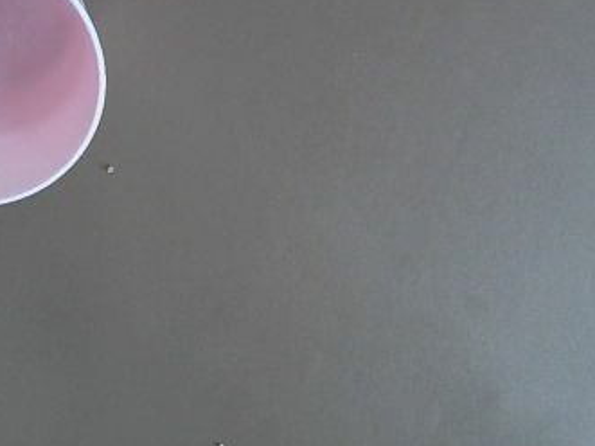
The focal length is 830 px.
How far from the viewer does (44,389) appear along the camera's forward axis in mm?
357

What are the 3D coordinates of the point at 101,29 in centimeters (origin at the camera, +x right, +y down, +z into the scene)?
(-7.2, -7.1, 29.7)

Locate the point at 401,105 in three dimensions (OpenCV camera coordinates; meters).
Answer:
(0.041, -0.047, 0.333)

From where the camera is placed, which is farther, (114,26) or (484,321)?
(484,321)

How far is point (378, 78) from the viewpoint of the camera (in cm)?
32.6

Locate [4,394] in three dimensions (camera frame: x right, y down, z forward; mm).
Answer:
(-126, 74, 355)

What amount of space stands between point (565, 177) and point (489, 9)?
0.083 m

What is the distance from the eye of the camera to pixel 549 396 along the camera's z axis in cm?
41.0

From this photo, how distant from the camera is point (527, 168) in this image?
1.167 ft

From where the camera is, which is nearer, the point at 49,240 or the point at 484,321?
the point at 49,240

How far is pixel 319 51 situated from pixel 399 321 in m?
0.129

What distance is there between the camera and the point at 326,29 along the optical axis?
1.029 feet

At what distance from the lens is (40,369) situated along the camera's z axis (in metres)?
0.353

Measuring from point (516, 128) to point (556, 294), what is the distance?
0.084 m

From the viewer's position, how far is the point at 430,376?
0.392m

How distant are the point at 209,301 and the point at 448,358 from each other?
0.375ft

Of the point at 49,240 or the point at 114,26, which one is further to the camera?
the point at 49,240

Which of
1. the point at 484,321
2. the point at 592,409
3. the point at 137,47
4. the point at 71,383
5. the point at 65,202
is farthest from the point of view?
the point at 592,409

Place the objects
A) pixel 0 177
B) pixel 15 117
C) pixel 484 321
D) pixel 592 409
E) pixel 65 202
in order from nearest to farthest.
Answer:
pixel 0 177 < pixel 15 117 < pixel 65 202 < pixel 484 321 < pixel 592 409

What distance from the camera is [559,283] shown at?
0.384 meters

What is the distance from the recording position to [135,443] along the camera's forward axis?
37.8 cm

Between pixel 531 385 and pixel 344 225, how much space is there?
127 millimetres

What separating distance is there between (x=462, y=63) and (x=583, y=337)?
0.148 metres
